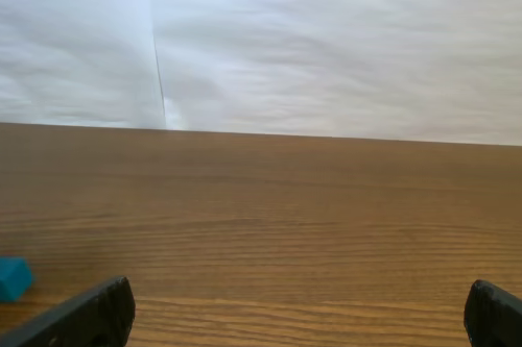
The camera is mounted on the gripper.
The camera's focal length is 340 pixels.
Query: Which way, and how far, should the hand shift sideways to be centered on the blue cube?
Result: left: 25.3 centimetres
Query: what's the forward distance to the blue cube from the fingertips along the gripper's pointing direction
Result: 14.0 centimetres
